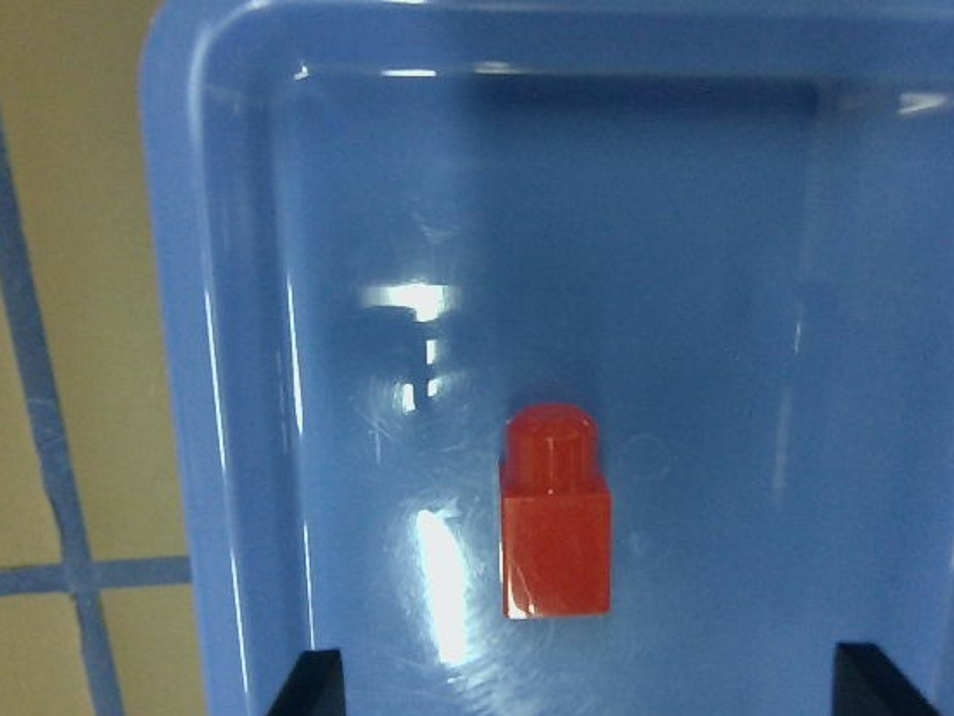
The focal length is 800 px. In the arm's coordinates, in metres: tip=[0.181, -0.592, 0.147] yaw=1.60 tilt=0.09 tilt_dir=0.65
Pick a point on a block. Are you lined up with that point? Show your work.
Block: pixel (555, 516)
Spot straight below the gripper: (554, 535)
Gap right in the image ≈ 0.001 m
Gap up in the image ≈ 0.005 m
Image right, in the arm's axes = (cos(yaw), sin(yaw)) = (cos(1.60), sin(1.60)) = (-0.029, 1.000)
Image up, in the arm's axes = (-sin(yaw), cos(yaw)) = (-1.000, -0.029)
Move = gap right × image right + gap up × image up = 0.001 × (-0.029, 1.000) + 0.005 × (-1.000, -0.029) = (-0.005, 0.001) m
Goal = tip + move = (0.181, -0.592) + (-0.005, 0.001) = (0.176, -0.591) m
Length of the move = √((-0.005)² + 0.001²) = 0.005 m
Lined up (within 0.02 m)? 0.005 < 0.02, so yes
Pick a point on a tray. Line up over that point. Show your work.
Tray: pixel (242, 305)
Spot straight below the gripper: (554, 535)
Gap right in the image ≈ -0.086 m
Gap up in the image ≈ 0.066 m
Image right, in the arm's axes = (cos(yaw), sin(yaw)) = (cos(1.60), sin(1.60)) = (-0.029, 1.000)
Image up, in the arm's axes = (-sin(yaw), cos(yaw)) = (-1.000, -0.029)
Move = gap right × image right + gap up × image up = -0.086 × (-0.029, 1.000) + 0.066 × (-1.000, -0.029) = (-0.064, -0.088) m
Goal = tip + move = (0.181, -0.592) + (-0.064, -0.088) = (0.117, -0.680) m
Length of the move = √((-0.064)² + (-0.088)²) = 0.109 m
Already lined up (within 0.02 m)? 0.109 ≥ 0.02, so no
